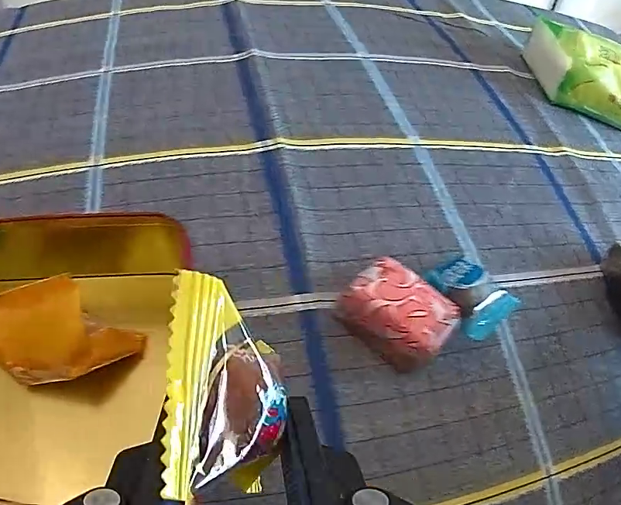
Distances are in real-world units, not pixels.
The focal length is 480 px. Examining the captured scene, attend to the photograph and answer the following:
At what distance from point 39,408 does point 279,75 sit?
275 millimetres

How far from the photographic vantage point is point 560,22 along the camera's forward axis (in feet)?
1.775

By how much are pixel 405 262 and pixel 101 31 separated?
32.5 cm

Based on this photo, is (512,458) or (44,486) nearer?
(44,486)

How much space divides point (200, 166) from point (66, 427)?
0.539 ft

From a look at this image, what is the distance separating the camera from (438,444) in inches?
7.75

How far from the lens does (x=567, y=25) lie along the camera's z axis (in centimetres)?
54.3

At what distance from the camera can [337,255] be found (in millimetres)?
248

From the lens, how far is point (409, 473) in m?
0.187

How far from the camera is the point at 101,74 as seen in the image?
12.60 inches

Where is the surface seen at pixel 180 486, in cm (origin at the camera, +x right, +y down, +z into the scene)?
(-2.2, 4.2, 7.5)

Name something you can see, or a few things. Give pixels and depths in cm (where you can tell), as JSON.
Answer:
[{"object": "blue packet", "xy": [470, 286], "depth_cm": 21.8}, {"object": "pink packet", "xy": [396, 314], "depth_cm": 20.3}, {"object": "red toffee tin", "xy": [25, 248], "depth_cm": 18.7}, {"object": "yellow-edged clear snack packet", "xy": [222, 383]}]

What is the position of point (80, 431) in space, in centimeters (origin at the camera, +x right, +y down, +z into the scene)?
(-9.6, 7.6, 17.5)

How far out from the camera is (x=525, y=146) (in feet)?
1.106

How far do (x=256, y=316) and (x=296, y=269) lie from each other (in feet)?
0.111

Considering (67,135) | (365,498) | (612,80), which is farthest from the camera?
(612,80)

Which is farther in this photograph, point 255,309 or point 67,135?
point 67,135

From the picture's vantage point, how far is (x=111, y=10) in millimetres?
387
